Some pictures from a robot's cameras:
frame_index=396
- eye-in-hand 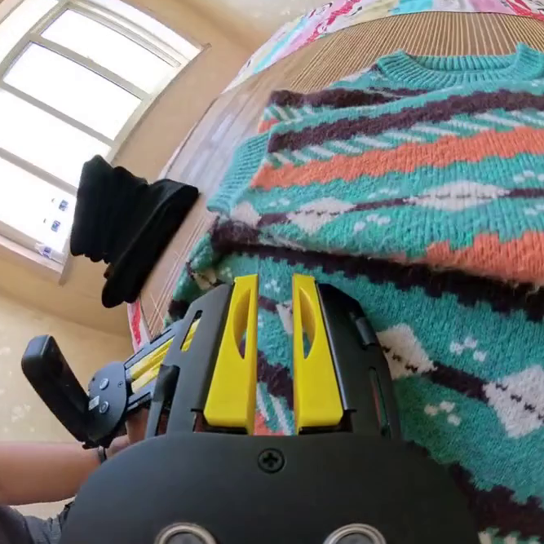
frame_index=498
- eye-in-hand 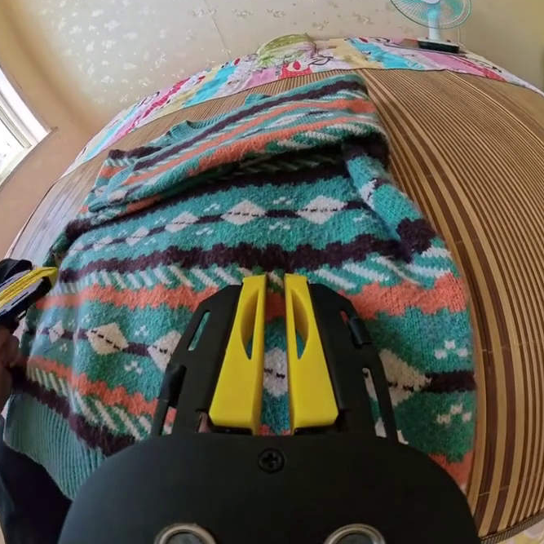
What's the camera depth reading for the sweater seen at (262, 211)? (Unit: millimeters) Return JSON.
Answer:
{"answer_mm": 171}
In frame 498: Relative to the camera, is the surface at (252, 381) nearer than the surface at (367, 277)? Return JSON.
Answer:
{"answer": true}
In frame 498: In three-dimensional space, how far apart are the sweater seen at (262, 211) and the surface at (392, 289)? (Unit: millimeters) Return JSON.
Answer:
{"answer_mm": 107}
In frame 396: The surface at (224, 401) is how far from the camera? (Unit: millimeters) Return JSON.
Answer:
{"answer_mm": 61}
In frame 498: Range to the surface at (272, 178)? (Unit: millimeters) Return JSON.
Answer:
{"answer_mm": 184}
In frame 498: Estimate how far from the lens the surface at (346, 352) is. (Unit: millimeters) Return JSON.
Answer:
{"answer_mm": 76}
